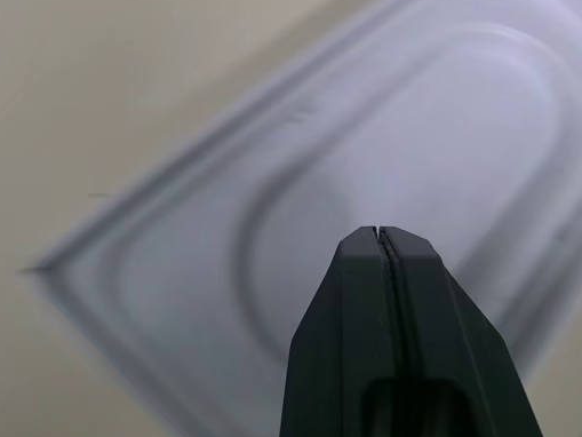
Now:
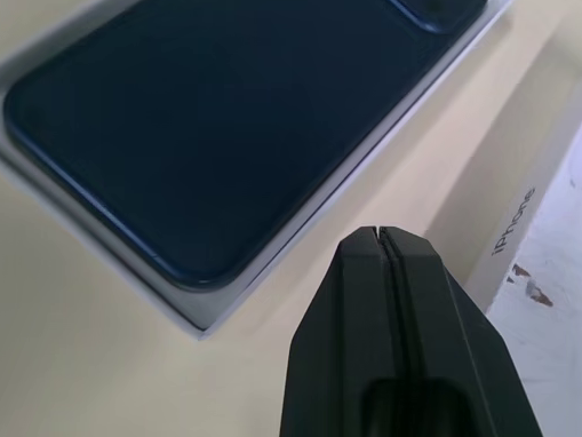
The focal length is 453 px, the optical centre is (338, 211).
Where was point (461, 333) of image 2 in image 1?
on the gripper
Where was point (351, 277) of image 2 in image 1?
on the gripper
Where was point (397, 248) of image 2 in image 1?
on the gripper
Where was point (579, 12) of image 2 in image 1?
out of view
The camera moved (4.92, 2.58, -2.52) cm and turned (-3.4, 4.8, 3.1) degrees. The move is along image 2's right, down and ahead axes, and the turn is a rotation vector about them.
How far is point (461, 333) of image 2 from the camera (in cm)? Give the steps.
Match in image 1: it moves with the camera, so can't triangulate
Estimated depth ~ 6.3 cm
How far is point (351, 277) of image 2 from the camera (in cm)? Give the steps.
Match in image 1: it moves with the camera, so can't triangulate
Estimated depth ~ 7.1 cm
